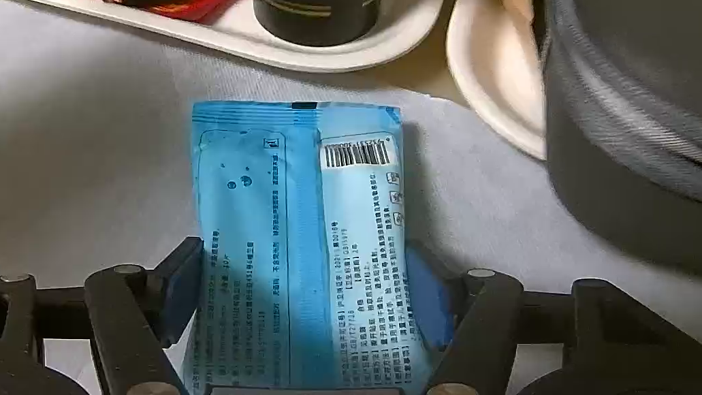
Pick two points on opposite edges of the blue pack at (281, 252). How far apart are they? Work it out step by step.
True size ≈ 5.3 cm
Endpoints: (204, 252), (404, 252)
Size in pixels = 404 - 204 = 200 px
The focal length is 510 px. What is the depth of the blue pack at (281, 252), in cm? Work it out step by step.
Depth = focal length · true size / size in pixels = 510 · 5.3 / 200 = 13.5 cm
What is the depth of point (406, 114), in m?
0.21
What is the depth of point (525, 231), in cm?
18.0
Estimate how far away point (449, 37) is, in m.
0.23
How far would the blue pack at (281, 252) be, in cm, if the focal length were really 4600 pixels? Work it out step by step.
Depth = focal length · true size / size in pixels = 4600 · 5.3 / 200 = 121.9 cm
